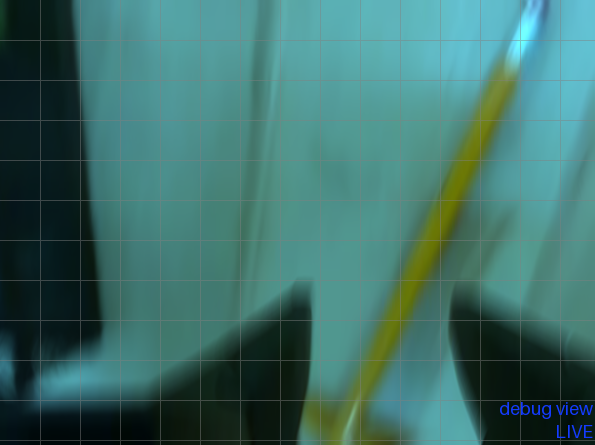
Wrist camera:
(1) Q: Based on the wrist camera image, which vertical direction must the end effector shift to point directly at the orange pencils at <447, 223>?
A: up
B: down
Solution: A
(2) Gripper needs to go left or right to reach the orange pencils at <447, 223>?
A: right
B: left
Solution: A
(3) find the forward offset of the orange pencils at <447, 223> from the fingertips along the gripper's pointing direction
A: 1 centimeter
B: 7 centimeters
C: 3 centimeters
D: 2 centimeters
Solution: C
